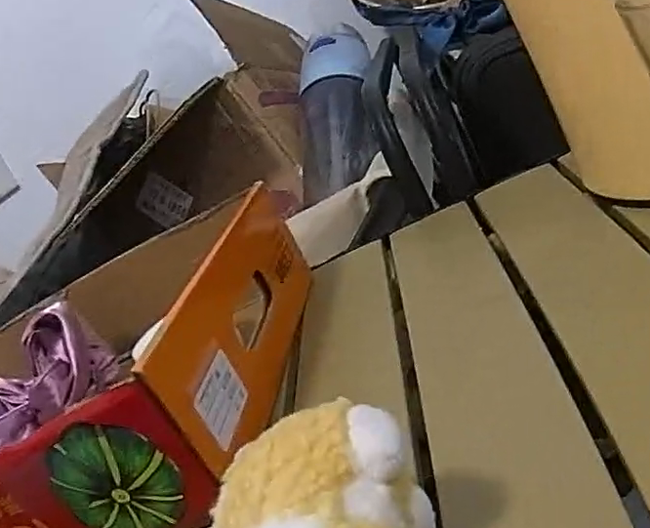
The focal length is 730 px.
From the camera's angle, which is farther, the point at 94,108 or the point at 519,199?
the point at 94,108

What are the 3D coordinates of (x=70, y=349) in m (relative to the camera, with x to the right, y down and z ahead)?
(-0.156, 0.049, 0.427)

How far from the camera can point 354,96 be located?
0.59 m

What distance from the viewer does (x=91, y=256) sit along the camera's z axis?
541 millimetres

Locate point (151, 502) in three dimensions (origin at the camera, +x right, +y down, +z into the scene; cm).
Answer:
(-6.6, 8.8, 25.8)

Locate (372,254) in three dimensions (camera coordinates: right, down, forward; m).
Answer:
(0.028, -0.006, 0.438)

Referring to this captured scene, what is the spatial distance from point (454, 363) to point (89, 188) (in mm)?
480

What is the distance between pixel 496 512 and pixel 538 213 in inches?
8.18

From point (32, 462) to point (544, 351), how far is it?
0.20m

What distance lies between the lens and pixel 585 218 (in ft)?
1.10

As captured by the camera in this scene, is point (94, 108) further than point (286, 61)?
Yes

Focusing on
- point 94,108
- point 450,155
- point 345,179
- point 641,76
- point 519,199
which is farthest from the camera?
point 94,108

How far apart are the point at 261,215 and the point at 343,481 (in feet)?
0.92

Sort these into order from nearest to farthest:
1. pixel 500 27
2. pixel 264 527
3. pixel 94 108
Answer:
pixel 264 527 < pixel 500 27 < pixel 94 108

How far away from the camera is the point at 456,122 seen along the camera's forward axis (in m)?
0.46

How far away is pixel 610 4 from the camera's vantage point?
274 millimetres

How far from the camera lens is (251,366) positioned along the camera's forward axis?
318 mm

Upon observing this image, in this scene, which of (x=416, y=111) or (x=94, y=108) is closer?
(x=416, y=111)

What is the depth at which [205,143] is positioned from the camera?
2.069 feet

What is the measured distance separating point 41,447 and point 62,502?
2.8cm

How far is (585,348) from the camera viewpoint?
0.24m

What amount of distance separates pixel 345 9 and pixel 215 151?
16.38 inches

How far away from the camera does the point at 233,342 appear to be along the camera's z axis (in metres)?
0.31
